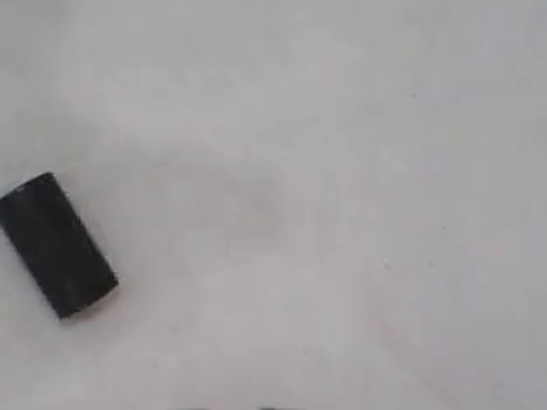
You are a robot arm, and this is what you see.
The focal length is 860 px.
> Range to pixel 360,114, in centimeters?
26.4cm
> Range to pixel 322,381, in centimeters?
24.1cm
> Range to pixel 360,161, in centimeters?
26.1cm
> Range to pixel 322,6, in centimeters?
26.4cm
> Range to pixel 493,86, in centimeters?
29.1cm
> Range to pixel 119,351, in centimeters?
21.4cm
